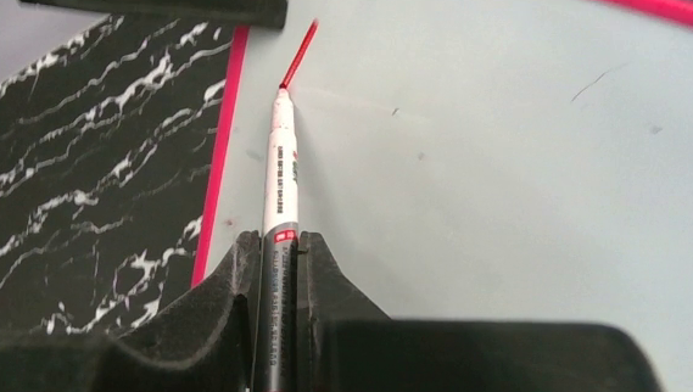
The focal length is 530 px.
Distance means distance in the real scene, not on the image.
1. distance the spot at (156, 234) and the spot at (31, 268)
~9.7 centimeters
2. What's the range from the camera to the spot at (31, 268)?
~37.6 centimeters
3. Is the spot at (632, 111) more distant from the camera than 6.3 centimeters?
yes
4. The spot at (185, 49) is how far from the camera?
~46.4 centimeters
